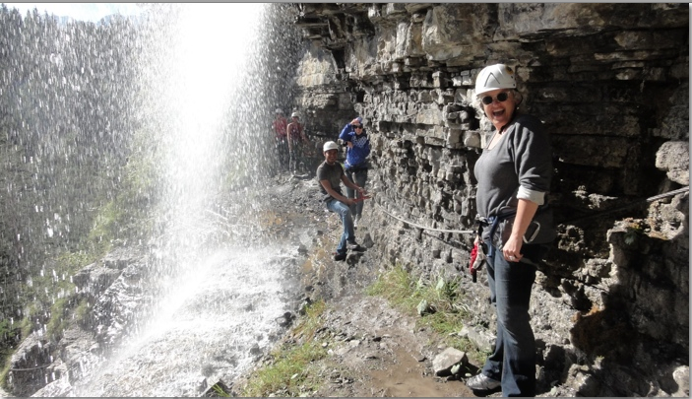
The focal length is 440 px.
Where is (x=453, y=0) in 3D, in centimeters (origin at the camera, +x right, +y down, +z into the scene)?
(87, -161, 354)

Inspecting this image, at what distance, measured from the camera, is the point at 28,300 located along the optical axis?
42.6 ft

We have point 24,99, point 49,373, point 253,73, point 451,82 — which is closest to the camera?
point 451,82

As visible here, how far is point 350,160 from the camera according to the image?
825 centimetres

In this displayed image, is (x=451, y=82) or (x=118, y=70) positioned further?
(x=118, y=70)

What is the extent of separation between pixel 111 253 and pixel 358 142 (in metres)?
8.61

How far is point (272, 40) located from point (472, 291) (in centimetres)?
1262

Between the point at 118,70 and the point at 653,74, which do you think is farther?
the point at 118,70

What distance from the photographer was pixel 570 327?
3.19 metres

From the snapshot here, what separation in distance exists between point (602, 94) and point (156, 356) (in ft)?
22.2

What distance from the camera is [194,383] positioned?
5.79 metres

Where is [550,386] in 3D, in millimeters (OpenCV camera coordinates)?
(1487, 1359, 3172)

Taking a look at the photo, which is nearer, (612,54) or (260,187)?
(612,54)

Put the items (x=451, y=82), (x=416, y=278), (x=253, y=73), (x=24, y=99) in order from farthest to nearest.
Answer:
(x=24, y=99), (x=253, y=73), (x=416, y=278), (x=451, y=82)

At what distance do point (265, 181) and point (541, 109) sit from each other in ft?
36.2

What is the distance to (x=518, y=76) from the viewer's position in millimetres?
3289

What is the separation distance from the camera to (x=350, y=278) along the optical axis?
706 centimetres

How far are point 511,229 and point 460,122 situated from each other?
68.3 inches

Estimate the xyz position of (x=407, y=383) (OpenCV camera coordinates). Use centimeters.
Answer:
(51, 155, 368)

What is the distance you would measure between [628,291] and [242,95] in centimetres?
1437

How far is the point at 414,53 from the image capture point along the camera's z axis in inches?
181

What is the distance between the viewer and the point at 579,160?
3.17 meters

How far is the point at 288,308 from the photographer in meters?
7.07
